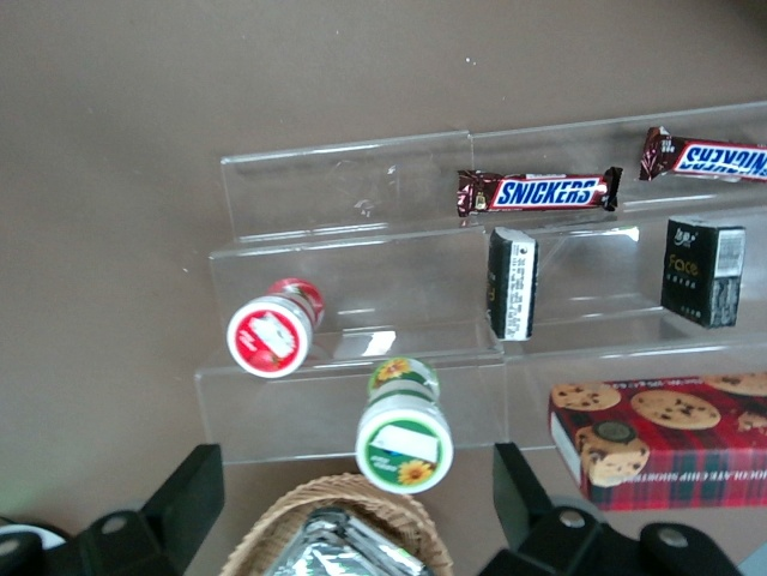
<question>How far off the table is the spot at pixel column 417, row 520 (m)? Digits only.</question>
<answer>0.043</answer>
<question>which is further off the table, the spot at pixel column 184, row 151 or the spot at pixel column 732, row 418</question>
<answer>spot at pixel column 732, row 418</answer>
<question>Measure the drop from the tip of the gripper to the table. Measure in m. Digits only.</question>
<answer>0.326</answer>
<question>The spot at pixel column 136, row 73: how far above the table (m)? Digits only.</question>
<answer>0.000</answer>
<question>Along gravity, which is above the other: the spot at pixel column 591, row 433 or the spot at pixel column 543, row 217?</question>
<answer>spot at pixel column 591, row 433</answer>
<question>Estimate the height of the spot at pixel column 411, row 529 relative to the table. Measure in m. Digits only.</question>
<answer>0.028</answer>
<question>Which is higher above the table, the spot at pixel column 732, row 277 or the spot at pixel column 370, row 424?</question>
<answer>spot at pixel column 370, row 424</answer>
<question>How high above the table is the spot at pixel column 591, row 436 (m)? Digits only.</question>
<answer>0.217</answer>
